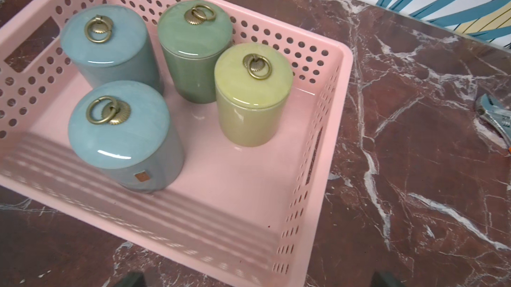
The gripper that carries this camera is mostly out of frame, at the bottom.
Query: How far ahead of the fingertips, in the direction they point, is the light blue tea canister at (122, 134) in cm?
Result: 11.2
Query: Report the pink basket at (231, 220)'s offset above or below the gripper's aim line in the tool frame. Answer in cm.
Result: 9.7 down
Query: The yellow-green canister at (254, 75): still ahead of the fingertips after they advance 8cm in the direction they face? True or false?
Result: True
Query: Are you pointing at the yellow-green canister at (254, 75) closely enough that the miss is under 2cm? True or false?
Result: False
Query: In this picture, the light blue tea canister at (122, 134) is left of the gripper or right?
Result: left
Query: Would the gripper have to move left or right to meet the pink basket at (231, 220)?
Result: left
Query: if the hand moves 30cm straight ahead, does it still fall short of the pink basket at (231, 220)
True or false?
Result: False
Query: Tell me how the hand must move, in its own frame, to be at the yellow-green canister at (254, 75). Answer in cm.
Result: 0.4 to the left; 4.5 up; 16.5 forward
